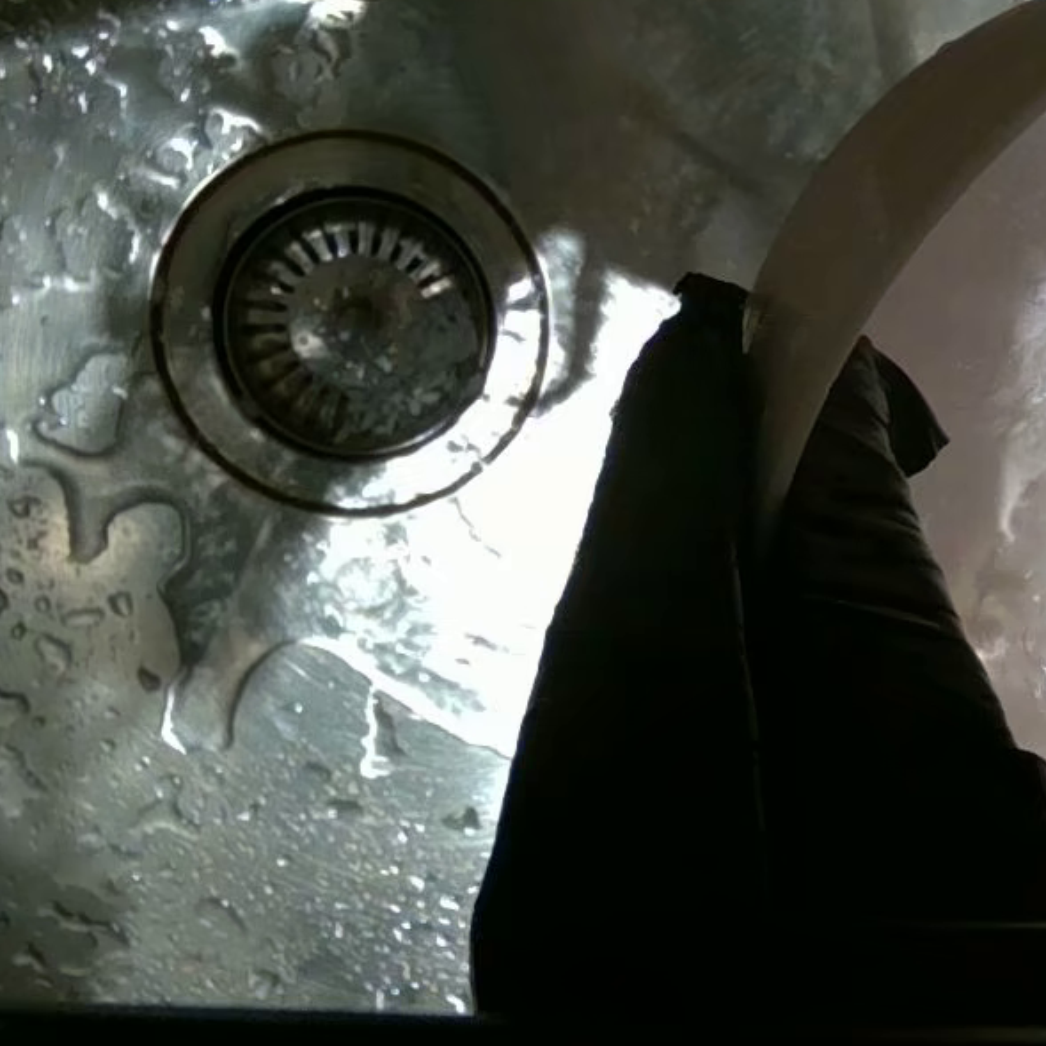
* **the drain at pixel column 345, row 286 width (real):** 119 millimetres
